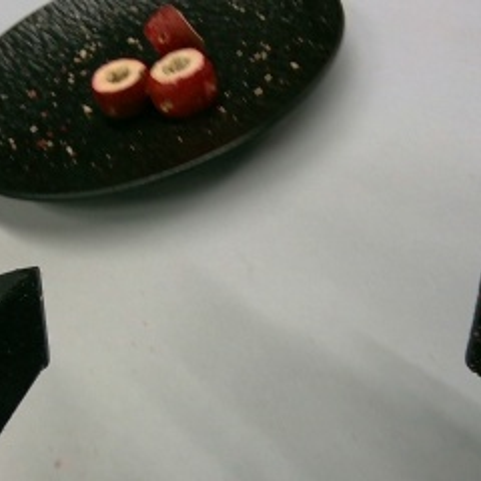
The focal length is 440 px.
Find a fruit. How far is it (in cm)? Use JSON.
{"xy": [183, 75], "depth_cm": 18.4}
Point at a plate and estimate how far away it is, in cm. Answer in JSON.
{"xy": [35, 145], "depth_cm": 20.6}
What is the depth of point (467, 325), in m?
0.126
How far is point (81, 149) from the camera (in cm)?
19.7
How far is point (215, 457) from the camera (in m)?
0.120
